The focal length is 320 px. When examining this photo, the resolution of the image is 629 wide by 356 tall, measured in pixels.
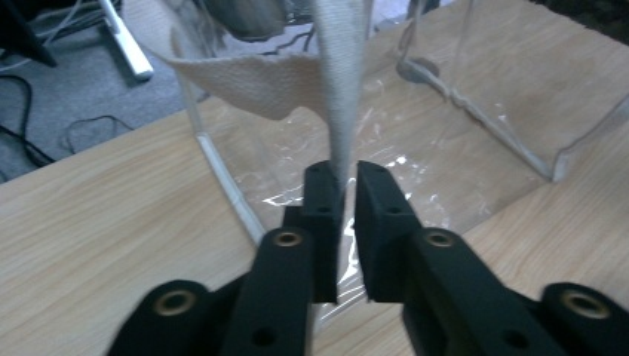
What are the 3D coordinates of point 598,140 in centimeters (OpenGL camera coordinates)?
(26.8, 3.6, -30.2)

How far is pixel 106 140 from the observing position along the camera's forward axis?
108.5 cm

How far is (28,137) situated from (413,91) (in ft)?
4.313

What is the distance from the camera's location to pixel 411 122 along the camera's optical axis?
0.312 meters

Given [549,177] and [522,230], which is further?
[549,177]

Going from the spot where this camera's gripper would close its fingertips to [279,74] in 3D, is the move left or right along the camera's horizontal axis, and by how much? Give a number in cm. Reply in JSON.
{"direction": "left", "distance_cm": 2.2}

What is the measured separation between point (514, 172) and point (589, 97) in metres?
0.153

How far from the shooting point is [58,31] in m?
1.397

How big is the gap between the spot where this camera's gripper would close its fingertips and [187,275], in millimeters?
162

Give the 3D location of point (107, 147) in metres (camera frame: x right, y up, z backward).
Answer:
(-0.190, 0.028, -0.293)

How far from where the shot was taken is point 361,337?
205mm

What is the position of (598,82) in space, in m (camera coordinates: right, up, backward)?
(0.311, 0.105, -0.350)

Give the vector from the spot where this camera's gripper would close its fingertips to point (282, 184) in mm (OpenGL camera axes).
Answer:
(-36, 2, -156)

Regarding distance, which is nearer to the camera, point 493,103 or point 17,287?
point 17,287

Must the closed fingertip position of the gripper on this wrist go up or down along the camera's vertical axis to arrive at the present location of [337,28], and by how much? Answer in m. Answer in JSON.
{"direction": "up", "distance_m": 0.050}

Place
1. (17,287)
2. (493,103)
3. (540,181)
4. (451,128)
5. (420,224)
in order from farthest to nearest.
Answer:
(493,103) > (451,128) > (540,181) > (17,287) > (420,224)

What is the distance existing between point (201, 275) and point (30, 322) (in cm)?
11.0

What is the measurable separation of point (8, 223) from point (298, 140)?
240mm

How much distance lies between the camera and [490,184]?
0.890 feet

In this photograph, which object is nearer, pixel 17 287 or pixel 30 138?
pixel 17 287

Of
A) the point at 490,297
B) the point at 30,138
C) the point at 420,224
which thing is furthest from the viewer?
the point at 30,138

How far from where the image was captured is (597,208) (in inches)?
10.22

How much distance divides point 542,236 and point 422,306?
23.1cm

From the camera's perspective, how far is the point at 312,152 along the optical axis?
0.290 m

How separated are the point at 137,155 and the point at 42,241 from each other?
9.5cm

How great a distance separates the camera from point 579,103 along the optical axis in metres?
0.331

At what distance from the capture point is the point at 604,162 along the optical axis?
0.286m
